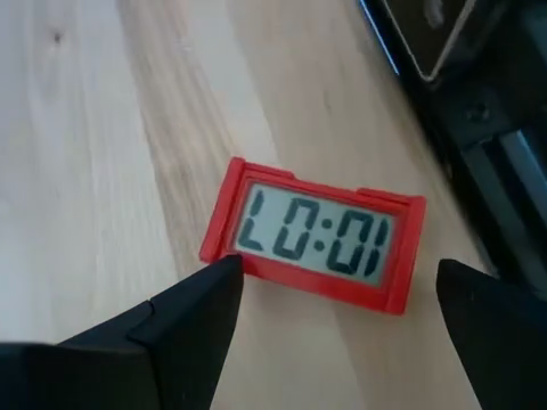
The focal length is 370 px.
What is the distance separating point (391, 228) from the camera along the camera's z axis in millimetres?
108

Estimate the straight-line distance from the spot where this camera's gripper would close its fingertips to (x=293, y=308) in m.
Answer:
0.022

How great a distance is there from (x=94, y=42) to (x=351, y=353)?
16.4cm

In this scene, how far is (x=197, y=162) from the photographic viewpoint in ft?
0.462

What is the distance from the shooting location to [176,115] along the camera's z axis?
0.148 meters

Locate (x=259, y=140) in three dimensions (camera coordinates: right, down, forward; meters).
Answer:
(-0.005, -0.024, 0.138)

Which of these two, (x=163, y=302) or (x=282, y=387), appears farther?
(x=282, y=387)

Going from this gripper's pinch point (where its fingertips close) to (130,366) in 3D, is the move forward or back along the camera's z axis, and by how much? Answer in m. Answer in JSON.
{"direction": "back", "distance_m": 0.054}

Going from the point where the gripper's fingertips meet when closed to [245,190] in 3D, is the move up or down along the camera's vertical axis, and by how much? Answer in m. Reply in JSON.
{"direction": "up", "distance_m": 0.025}

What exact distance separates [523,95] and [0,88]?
0.684ft

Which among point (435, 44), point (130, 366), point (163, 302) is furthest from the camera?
point (435, 44)

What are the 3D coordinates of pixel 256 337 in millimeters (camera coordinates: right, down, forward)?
(-5, 43, 120)

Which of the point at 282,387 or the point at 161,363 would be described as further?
the point at 282,387

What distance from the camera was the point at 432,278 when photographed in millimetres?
114

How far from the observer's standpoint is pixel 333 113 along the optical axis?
0.136 m

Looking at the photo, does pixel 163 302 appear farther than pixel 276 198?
No

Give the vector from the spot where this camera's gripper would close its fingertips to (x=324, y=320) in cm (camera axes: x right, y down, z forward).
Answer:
(-0.3, 1.7, 0.9)

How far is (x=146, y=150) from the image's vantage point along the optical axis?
146 mm

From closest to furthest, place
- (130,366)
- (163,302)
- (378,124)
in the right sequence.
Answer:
(130,366) → (163,302) → (378,124)

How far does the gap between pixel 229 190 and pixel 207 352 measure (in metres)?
0.053

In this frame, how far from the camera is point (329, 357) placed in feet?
0.373

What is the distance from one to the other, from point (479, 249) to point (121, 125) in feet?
0.459

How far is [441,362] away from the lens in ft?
0.351

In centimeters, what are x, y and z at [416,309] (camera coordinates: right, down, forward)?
(4.5, 3.3, 11.2)

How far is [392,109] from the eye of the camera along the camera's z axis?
0.431 feet

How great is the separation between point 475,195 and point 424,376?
2.34 inches
